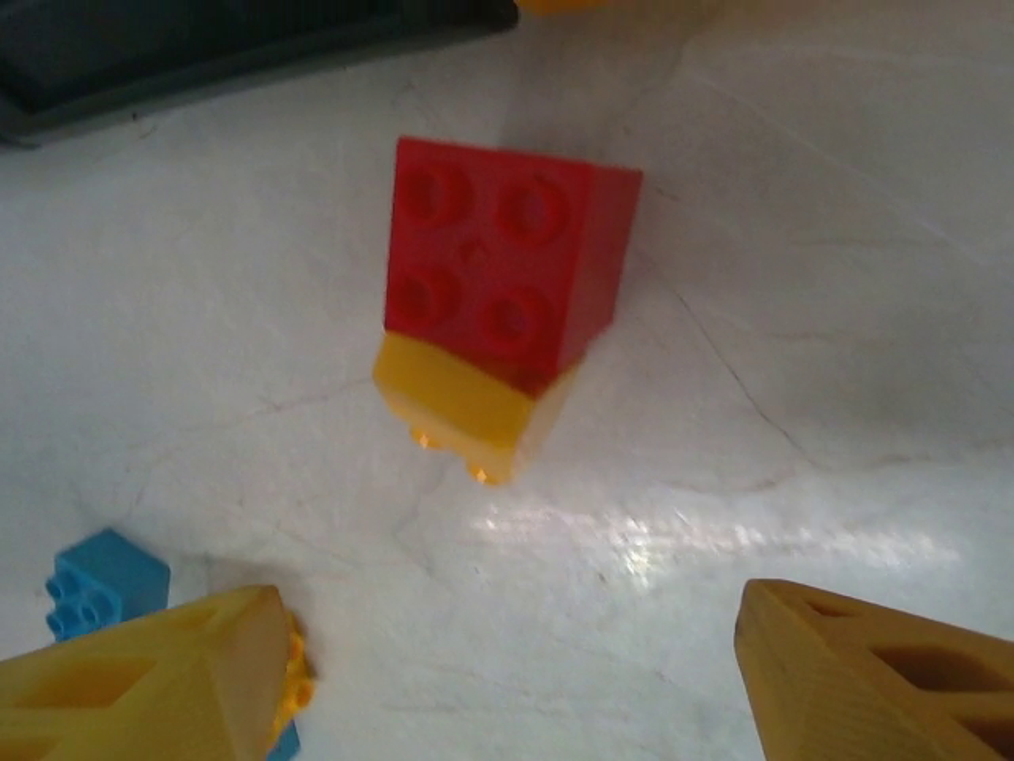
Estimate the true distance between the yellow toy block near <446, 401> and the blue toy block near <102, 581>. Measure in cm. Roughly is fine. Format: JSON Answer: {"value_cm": 16}
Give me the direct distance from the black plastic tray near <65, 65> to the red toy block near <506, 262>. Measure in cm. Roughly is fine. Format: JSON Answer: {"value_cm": 10}
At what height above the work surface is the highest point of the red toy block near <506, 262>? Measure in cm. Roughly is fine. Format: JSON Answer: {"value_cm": 4}
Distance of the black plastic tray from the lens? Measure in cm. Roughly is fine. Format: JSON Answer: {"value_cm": 12}
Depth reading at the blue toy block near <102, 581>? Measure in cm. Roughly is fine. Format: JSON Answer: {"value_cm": 20}
